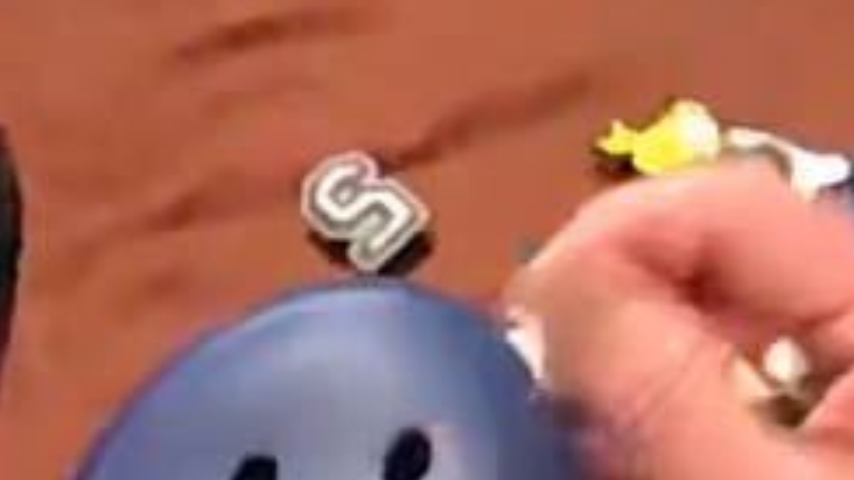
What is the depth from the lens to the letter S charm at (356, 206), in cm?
44.7
